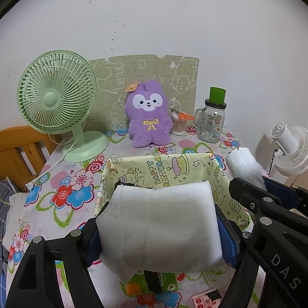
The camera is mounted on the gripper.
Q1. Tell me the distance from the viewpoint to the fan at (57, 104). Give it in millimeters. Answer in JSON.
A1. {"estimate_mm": 259}

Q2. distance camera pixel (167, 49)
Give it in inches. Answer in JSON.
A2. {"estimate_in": 15.9}

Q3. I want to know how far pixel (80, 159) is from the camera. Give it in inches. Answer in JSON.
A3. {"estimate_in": 15.8}

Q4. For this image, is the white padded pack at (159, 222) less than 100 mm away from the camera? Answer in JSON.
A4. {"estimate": true}

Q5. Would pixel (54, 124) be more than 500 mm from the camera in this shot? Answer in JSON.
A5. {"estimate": false}

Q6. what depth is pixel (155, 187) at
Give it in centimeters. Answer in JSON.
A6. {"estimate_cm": 28.1}

